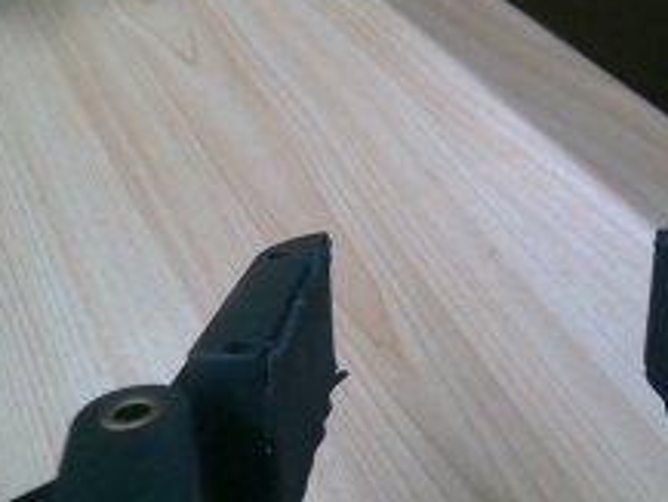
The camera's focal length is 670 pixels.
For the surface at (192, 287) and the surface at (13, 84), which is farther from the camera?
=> surface at (13, 84)
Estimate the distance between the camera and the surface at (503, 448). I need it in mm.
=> 154
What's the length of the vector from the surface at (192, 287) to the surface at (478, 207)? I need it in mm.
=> 86
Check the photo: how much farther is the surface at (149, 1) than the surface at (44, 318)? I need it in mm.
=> 76
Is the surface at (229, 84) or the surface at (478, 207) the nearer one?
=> surface at (478, 207)
